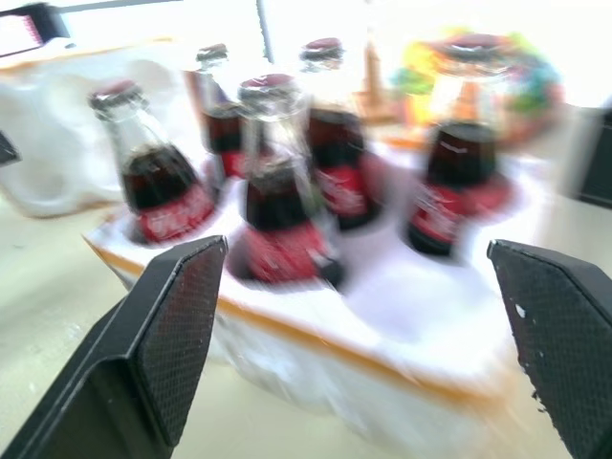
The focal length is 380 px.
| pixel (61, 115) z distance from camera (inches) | 16.1 |
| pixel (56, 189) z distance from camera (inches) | 17.7 |
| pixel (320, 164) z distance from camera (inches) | 9.4 |
